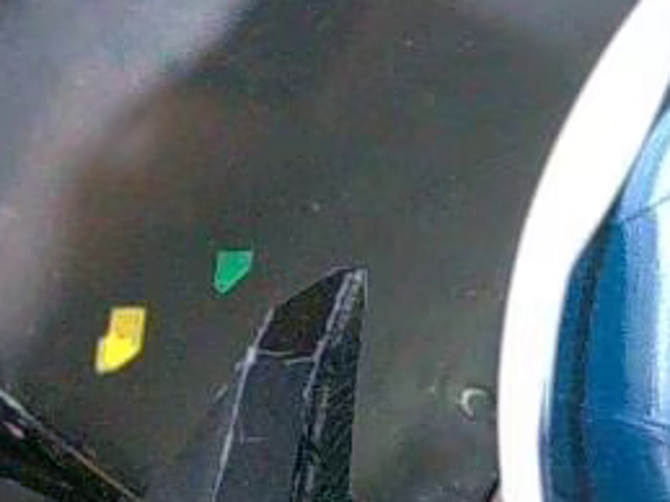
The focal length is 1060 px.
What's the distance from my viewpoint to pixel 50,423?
18.0 inches, roughly.
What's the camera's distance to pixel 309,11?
It's 19.4 inches away.
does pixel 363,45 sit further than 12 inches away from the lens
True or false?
true
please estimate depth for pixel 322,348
About 3.7 inches.
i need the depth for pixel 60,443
Looks like 17.9 inches.
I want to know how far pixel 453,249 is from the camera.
17.4 inches from the camera.
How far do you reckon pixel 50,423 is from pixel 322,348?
approx 15.3 inches
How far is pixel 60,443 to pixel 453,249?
About 7.2 inches.
